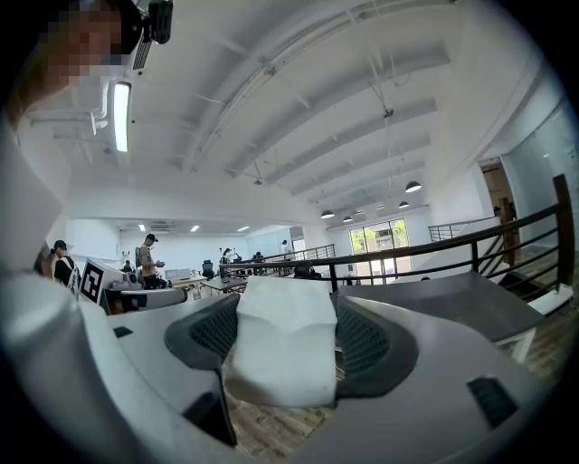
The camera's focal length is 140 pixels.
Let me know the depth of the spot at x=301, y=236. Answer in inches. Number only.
269.3
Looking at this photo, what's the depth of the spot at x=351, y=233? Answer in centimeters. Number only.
715.7
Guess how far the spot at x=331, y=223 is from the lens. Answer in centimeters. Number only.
785.8
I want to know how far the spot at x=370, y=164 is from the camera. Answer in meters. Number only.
4.074
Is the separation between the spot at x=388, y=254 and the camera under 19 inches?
No
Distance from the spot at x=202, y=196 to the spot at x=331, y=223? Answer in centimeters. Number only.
668.5
